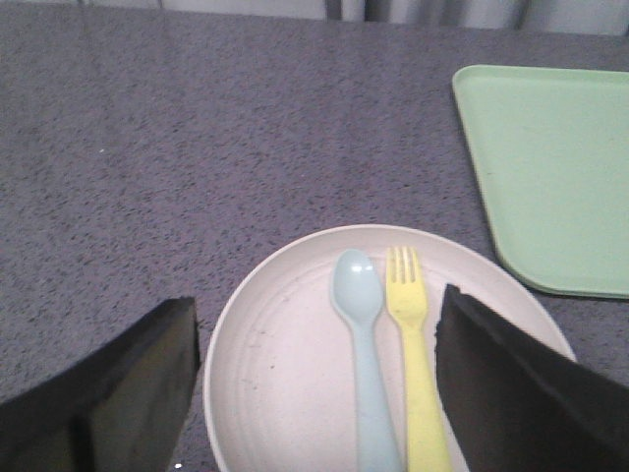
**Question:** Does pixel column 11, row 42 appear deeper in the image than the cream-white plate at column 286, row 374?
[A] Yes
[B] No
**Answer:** A

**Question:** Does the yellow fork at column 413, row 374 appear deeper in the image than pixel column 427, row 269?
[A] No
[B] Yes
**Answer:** A

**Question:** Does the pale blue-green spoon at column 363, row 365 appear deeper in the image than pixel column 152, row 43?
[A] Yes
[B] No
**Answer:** B

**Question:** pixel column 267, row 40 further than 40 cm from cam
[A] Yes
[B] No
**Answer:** A

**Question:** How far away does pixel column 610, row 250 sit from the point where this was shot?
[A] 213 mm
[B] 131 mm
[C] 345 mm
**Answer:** C

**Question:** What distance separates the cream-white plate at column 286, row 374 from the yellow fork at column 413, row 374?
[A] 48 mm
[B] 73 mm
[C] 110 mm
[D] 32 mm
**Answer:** B

